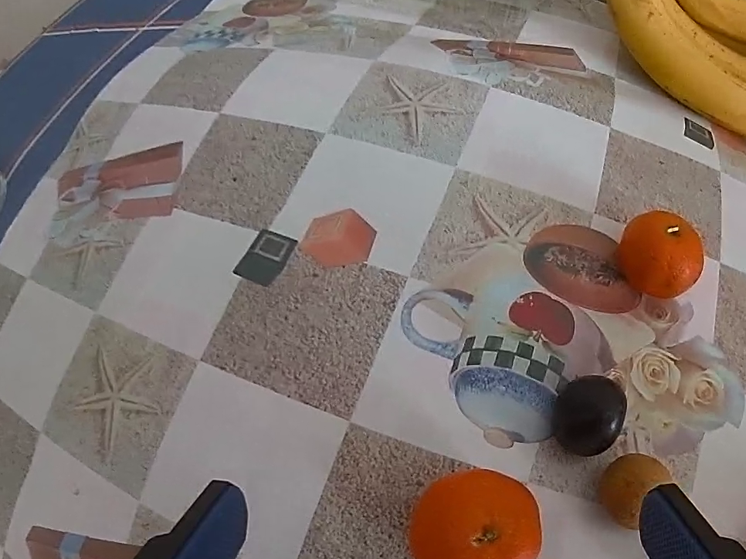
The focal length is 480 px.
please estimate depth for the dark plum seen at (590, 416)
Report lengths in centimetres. Roughly 14.5 cm.
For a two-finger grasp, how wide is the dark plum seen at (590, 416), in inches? About 0.9 in across.
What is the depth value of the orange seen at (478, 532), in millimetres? 120 mm, roughly.
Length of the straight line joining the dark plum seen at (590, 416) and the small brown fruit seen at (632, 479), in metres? I'd say 0.025 m.
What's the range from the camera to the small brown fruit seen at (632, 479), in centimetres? Maybe 13.8 cm.
